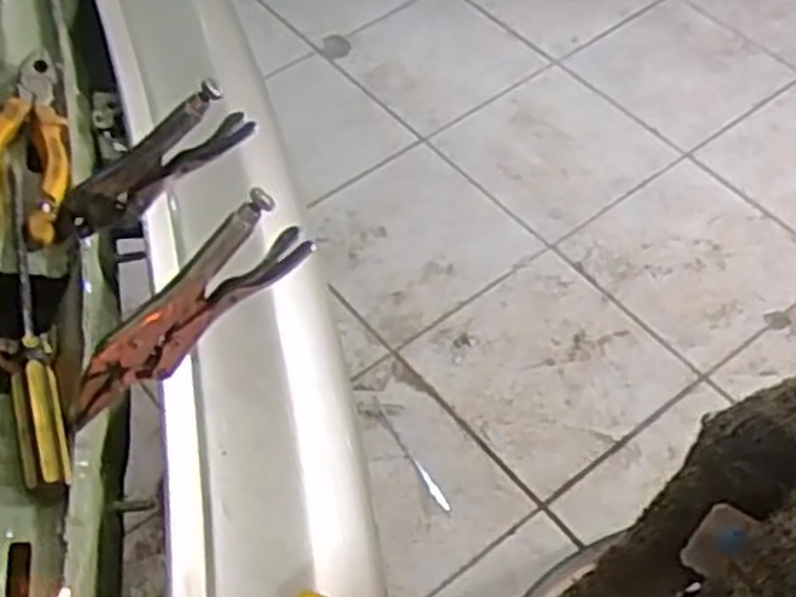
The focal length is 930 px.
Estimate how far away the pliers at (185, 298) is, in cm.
43.7
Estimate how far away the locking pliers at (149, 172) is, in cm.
51.3
